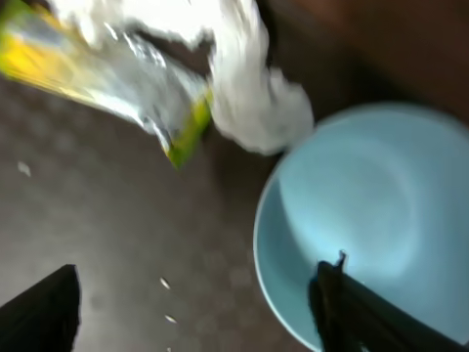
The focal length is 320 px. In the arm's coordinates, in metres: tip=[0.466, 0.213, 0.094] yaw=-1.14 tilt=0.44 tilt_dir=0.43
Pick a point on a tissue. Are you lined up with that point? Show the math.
Tissue: pixel (246, 83)
Spot straight below the gripper: (190, 233)
Offset right in the image ~ 0.029 m
Offset up in the image ~ 0.083 m
Image right, in the arm's axes = (cos(yaw), sin(yaw)) = (cos(-1.14), sin(-1.14)) = (0.418, -0.909)
Image up, in the arm's axes = (-sin(yaw), cos(yaw)) = (0.909, 0.418)
Move = offset right * image right + offset up * image up = 0.029 * (0.418, -0.909) + 0.083 * (0.909, 0.418) = (0.088, 0.008) m
New position = tip + move = (0.466, 0.213) + (0.088, 0.008) = (0.554, 0.221) m
Distance to move = sqrt(0.088**2 + 0.008**2) = 0.088 m
Lined up (within 0.02 m)? 0.088 >= 0.02, so no
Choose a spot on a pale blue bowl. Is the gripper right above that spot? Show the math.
Pale blue bowl: pixel (388, 196)
Spot straight below the gripper: (190, 233)
Offset right in the image ~ 0.118 m
Offset up in the image ~ 0.024 m
Image right, in the arm's axes = (cos(yaw), sin(yaw)) = (cos(-1.14), sin(-1.14)) = (0.418, -0.909)
Image up, in the arm's axes = (-sin(yaw), cos(yaw)) = (0.909, 0.418)
Move = offset right * image right + offset up * image up = 0.118 * (0.418, -0.909) + 0.024 * (0.909, 0.418) = (0.071, -0.097) m
New position = tip + move = (0.466, 0.213) + (0.071, -0.097) = (0.537, 0.116) m
Distance to move = sqrt(0.071**2 + (-0.097)**2) = 0.120 m
Lined up (within 0.02 m)? 0.120 >= 0.02, so no
